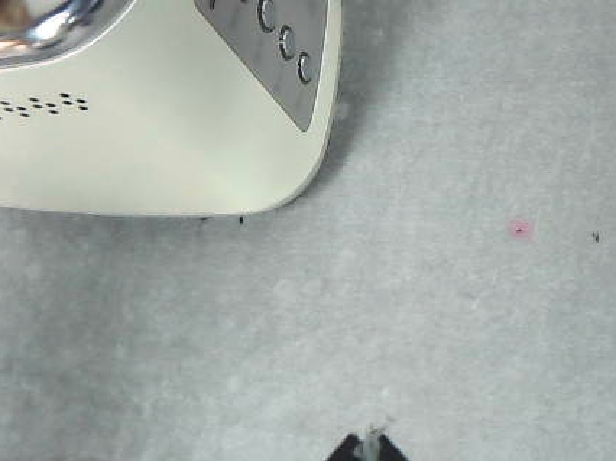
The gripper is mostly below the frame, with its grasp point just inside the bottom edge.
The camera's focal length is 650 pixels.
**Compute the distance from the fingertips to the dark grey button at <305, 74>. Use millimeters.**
about 232 mm

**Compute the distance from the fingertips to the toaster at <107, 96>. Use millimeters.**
about 174 mm

